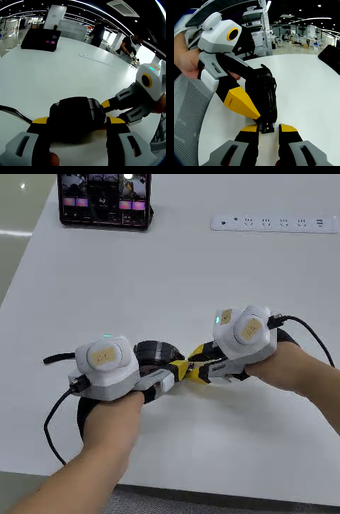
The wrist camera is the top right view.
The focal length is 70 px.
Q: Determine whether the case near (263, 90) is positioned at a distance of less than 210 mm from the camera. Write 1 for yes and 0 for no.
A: 1
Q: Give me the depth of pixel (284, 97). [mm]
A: 169
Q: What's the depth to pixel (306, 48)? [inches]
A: 116.4
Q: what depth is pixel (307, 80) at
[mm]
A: 196
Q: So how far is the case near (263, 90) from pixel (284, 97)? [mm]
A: 86
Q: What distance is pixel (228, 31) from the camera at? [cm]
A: 9.1
